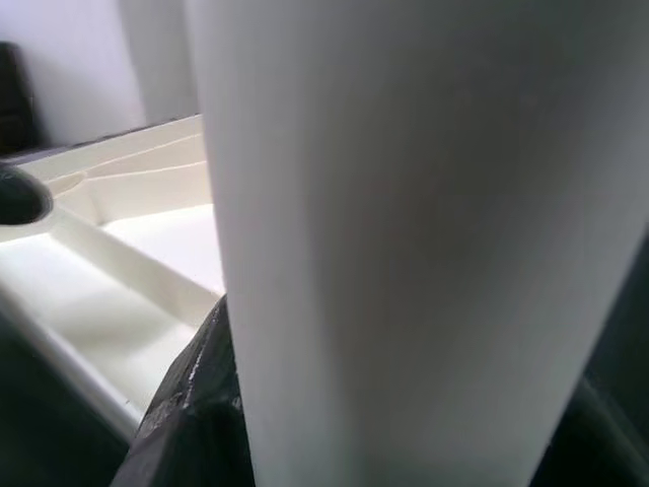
How far apart, point to point, are the spot at (344, 148) and the spot at (433, 202) in m?
0.012
Which would the camera see as farther away: the spot at (212, 330) or the spot at (433, 202)?
spot at (212, 330)
How far into the scene is the spot at (237, 384), counting from the camera in m?
0.061
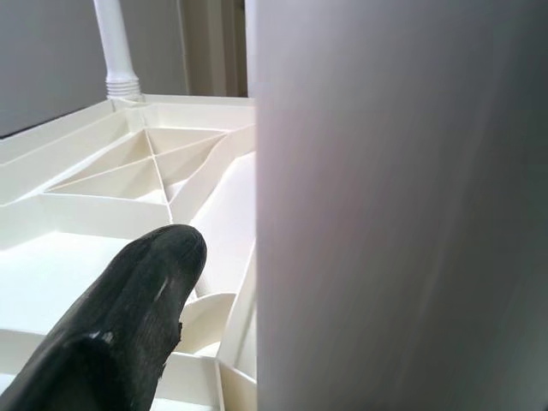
How far apart, point to point, are the spot at (22, 232) and the spot at (157, 279) in m?
0.241
Which would the camera see as farther away: the spot at (221, 152) or the spot at (152, 367)?
spot at (221, 152)
How far into the scene is the spot at (144, 133), counting from the camera in m?
0.421
